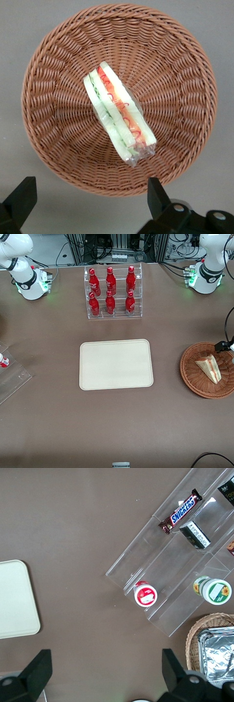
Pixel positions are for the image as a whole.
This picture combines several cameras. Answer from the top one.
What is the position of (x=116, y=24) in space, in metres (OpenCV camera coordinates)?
(-0.001, -0.132, 0.271)

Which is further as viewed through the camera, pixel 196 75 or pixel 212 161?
pixel 212 161

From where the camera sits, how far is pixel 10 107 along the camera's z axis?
33.2cm

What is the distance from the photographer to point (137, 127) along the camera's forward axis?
22.8cm

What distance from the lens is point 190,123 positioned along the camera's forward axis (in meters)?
0.312

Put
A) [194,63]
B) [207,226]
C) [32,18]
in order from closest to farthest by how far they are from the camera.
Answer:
1. [207,226]
2. [194,63]
3. [32,18]

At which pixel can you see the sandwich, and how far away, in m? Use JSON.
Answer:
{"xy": [118, 112], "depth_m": 0.241}

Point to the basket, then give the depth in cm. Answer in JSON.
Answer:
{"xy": [58, 98], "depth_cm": 32.0}

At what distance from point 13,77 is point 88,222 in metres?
0.325

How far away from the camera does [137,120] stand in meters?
0.231

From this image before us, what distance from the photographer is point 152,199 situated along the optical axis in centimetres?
12.9

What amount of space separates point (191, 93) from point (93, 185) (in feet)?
0.724

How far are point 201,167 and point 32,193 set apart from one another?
12.80 inches

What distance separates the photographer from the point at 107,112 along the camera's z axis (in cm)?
24.7

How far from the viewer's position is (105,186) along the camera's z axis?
1.051ft

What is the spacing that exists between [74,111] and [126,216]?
0.244 metres

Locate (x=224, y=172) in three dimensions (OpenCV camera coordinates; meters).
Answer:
(0.208, 0.108, 0.371)

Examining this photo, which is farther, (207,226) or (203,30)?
(203,30)

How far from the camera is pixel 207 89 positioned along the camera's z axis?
0.277 metres
